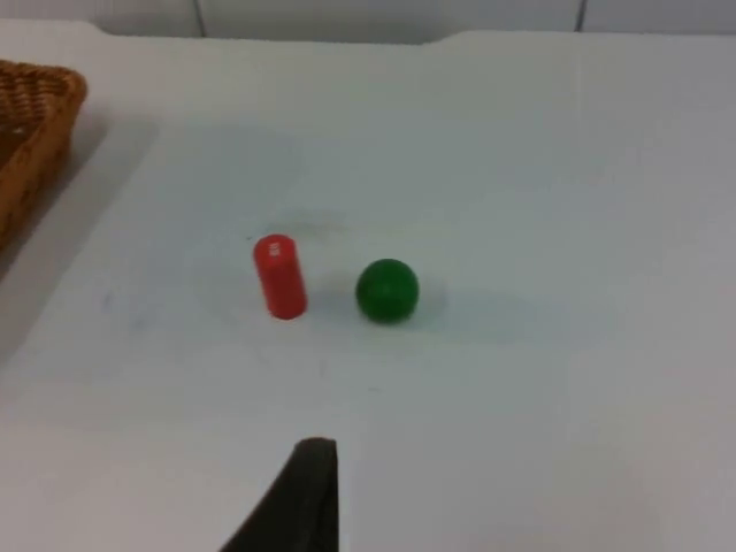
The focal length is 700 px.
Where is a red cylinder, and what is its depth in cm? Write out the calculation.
Pixel: (274, 252)
Edges: (261, 281), (300, 272)
Apparent size = √((300 - 261)² + (281 - 272)²) = 40 px
True size ≈ 2.6 cm
Distance = focal length × true size / apparent size = 700 × 2.6 / 40 = 45.5 cm
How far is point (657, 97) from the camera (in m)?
0.632
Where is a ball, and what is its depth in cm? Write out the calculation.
Pixel: (386, 290)
Edges: (355, 291), (419, 291)
Apparent size = 419 - 355 = 64 px
True size ≈ 4.2 cm
Distance = focal length × true size / apparent size = 700 × 4.2 / 64 = 45.9 cm
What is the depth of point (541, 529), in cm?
38.6
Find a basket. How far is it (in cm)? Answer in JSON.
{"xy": [41, 98], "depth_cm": 60.6}
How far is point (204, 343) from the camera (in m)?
0.482
